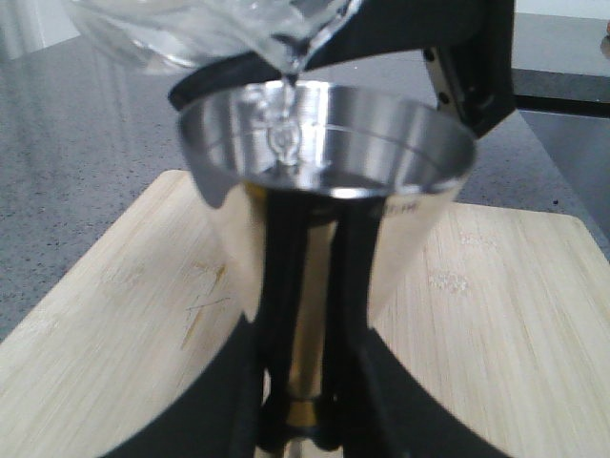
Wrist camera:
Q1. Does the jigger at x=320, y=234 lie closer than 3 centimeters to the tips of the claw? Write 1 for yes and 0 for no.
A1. 0

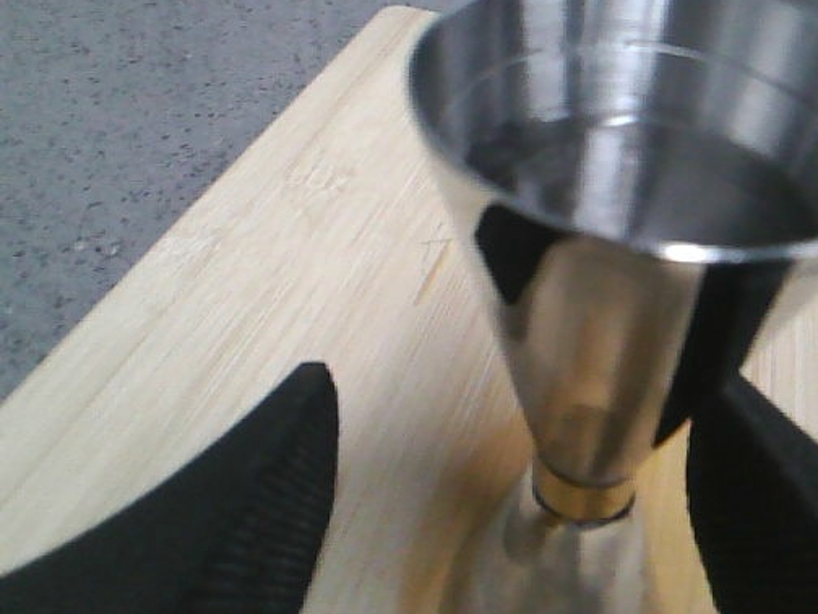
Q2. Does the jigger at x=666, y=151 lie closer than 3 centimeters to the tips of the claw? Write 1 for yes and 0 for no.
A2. 0

